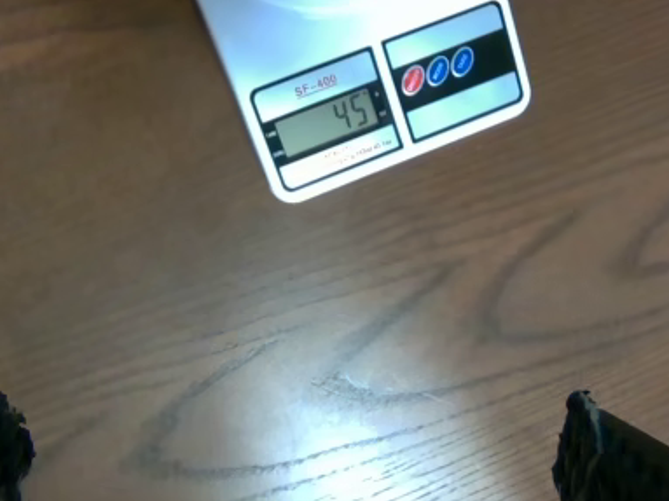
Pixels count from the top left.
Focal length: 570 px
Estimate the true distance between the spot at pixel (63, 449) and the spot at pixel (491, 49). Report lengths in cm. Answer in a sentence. The actual distance between the spot at pixel (63, 449) and the spot at pixel (491, 49) is close to 31.4 cm.
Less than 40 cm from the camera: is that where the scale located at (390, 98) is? Yes
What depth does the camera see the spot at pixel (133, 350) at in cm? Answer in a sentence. From where the picture was taken, the spot at pixel (133, 350) is about 30.2 cm away.
